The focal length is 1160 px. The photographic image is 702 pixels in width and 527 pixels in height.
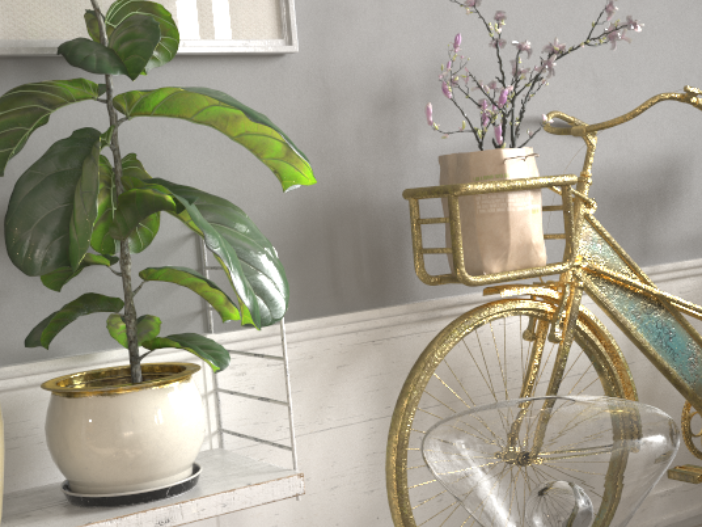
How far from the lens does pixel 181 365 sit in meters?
1.87

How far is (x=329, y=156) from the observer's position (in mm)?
2217

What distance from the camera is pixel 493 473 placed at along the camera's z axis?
179 cm

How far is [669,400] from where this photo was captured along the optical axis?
8.91ft

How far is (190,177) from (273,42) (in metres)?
0.30

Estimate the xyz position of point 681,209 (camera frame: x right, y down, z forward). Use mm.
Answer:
(786, -129, 2742)

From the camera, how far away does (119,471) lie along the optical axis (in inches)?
67.2

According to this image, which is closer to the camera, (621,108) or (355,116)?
(355,116)

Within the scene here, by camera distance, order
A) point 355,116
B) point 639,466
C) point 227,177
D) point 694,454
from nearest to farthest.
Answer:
1. point 639,466
2. point 227,177
3. point 355,116
4. point 694,454

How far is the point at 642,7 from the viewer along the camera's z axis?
8.77 feet

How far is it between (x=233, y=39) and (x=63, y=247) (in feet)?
2.01

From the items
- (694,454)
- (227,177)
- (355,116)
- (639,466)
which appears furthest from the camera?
(694,454)

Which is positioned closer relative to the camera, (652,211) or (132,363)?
(132,363)

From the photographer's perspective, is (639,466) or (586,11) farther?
(586,11)

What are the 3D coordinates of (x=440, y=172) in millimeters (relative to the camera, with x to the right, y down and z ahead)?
(170, -172, 2188)

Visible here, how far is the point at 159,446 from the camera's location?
1.71 m

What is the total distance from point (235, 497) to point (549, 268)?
0.77 meters

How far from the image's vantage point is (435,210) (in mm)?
2352

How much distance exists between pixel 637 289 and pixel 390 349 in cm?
53

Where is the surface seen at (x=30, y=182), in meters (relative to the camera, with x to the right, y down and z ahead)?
(-0.46, -0.12, 1.66)

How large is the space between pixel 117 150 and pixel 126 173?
0.35 feet

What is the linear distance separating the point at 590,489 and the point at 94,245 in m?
0.90

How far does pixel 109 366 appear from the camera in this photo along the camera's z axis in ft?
6.45
